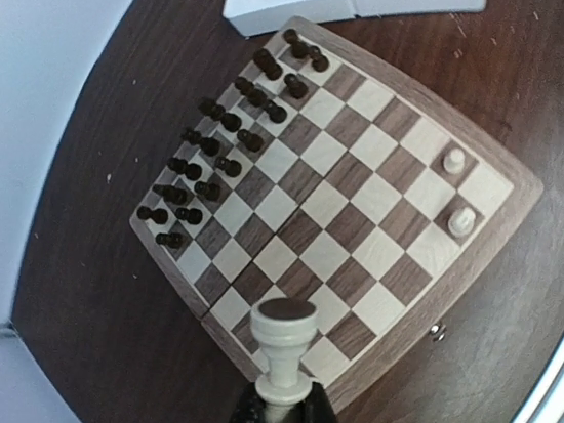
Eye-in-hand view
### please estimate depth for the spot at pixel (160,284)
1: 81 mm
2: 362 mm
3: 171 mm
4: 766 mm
2

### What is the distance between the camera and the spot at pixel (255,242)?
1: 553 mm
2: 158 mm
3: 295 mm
3

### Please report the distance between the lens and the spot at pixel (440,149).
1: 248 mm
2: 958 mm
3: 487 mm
1

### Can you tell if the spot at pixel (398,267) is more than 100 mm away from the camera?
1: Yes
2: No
1

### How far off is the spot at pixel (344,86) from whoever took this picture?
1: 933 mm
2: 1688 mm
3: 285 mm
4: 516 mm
3

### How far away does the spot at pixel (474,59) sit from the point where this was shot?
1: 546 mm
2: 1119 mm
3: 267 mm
3

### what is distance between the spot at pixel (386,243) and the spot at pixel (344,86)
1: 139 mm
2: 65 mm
1

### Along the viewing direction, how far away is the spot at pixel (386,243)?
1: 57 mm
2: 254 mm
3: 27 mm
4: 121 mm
2

